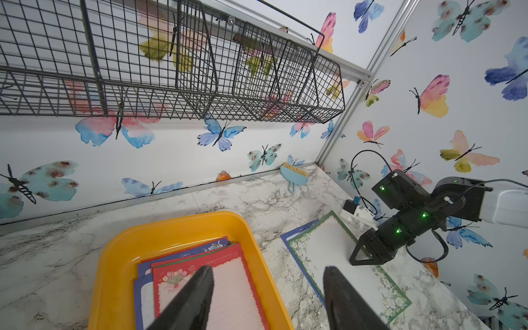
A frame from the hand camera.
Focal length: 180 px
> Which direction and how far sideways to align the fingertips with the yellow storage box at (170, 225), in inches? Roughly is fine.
7 to the left
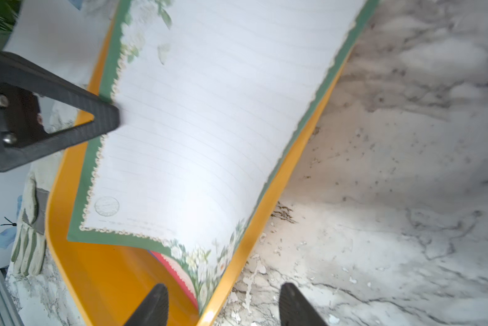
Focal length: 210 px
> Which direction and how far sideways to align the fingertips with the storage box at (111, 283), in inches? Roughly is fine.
5 to the left
